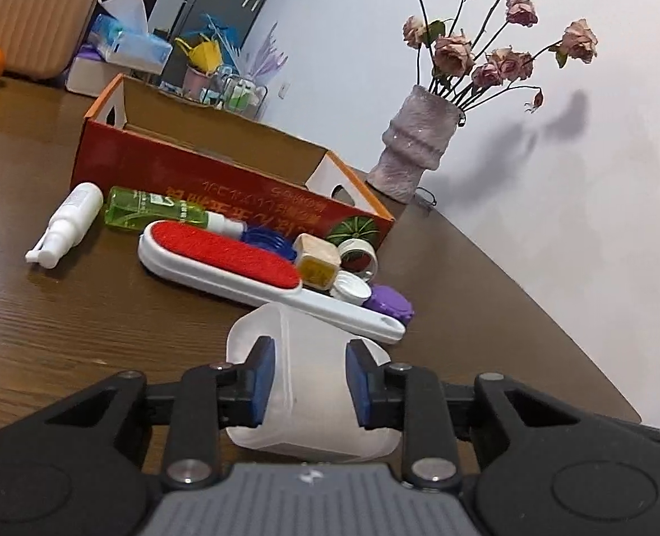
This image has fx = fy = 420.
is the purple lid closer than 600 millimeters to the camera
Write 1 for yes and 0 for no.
1
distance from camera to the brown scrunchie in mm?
There isn't a brown scrunchie in this view.
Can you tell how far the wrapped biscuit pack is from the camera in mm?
I don't see a wrapped biscuit pack.
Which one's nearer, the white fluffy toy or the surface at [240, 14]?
No white fluffy toy in view, so I can't say.
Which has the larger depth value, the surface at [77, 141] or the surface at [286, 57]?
the surface at [286, 57]
